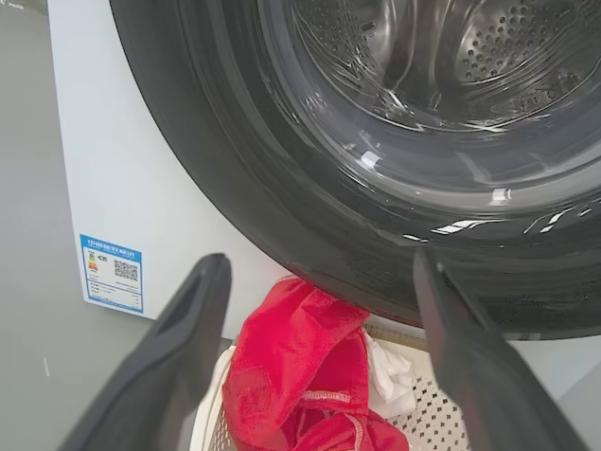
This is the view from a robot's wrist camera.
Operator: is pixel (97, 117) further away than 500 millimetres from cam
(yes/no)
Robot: No
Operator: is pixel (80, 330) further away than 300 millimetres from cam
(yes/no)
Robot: Yes
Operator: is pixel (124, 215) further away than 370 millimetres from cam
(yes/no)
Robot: Yes
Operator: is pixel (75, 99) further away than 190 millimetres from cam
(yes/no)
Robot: Yes
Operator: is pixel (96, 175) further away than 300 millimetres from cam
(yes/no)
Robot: Yes
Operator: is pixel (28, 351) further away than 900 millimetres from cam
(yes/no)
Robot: No
